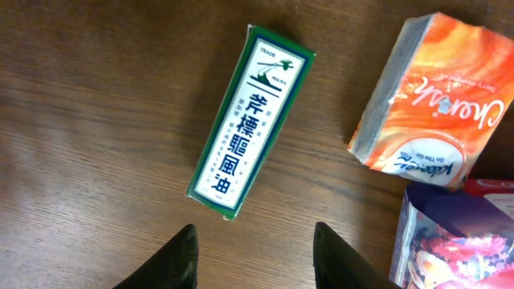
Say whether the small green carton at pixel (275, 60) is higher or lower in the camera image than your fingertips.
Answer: Higher
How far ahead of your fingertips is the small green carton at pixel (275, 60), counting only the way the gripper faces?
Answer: 5.4 cm
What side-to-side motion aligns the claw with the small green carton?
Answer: Right by 0.9 cm
